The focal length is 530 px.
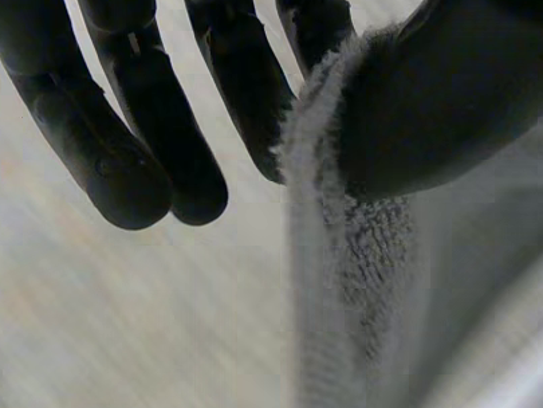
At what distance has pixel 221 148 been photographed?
593mm

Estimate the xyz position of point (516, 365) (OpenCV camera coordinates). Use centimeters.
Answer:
(28.0, 18.4, 58.4)

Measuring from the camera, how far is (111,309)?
54.3 centimetres

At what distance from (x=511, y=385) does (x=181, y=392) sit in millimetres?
354

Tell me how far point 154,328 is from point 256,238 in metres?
0.14

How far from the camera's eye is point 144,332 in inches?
21.36

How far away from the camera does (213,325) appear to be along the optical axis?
55.3cm

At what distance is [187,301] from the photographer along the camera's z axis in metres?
0.55

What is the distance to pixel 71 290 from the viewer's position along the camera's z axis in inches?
21.32

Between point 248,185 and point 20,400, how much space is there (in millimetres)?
319

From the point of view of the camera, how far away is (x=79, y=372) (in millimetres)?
527

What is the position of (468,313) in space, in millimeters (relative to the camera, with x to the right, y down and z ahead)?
(225, 125, 590)

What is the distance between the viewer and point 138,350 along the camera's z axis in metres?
0.54

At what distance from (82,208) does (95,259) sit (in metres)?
0.06

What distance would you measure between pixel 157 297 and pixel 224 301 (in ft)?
0.23

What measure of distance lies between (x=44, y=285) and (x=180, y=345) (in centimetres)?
15.2

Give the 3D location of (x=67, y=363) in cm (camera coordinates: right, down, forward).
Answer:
(-20.6, 16.1, 52.7)

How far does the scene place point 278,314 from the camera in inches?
22.19
